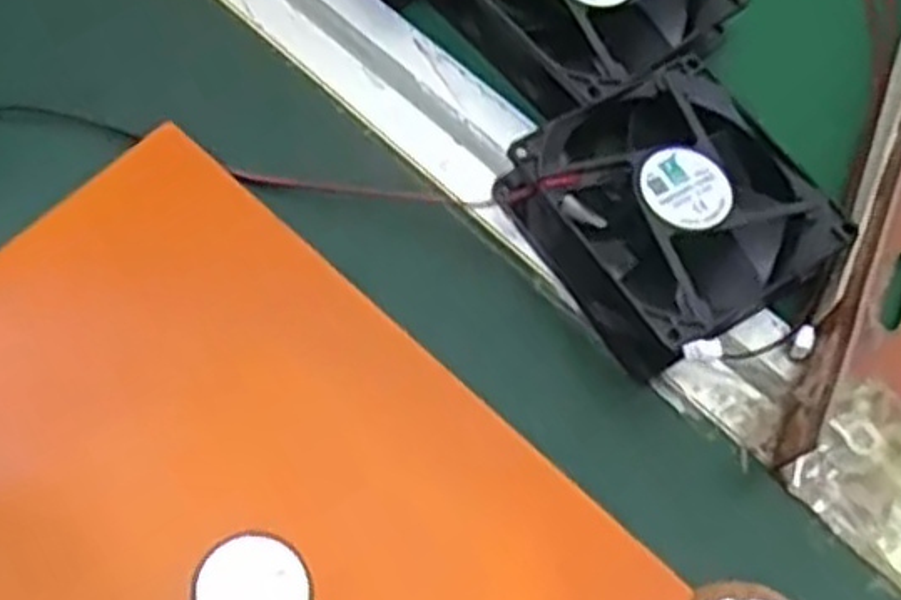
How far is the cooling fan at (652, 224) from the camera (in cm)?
33.9
